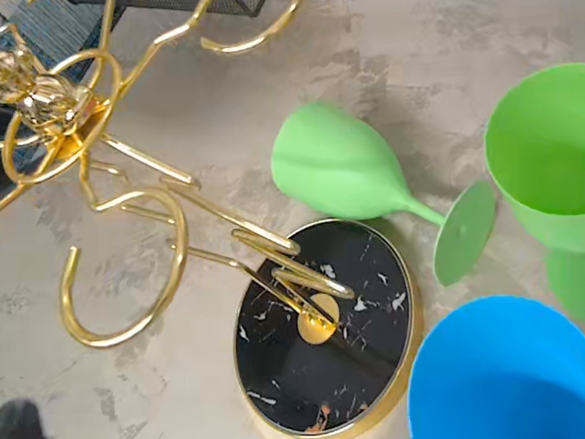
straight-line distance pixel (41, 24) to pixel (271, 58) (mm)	395
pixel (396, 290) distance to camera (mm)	476
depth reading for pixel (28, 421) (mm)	101
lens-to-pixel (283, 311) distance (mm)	518
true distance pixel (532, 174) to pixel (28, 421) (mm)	307
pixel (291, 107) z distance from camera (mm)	633
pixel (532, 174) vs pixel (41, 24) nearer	pixel (532, 174)
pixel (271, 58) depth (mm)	679
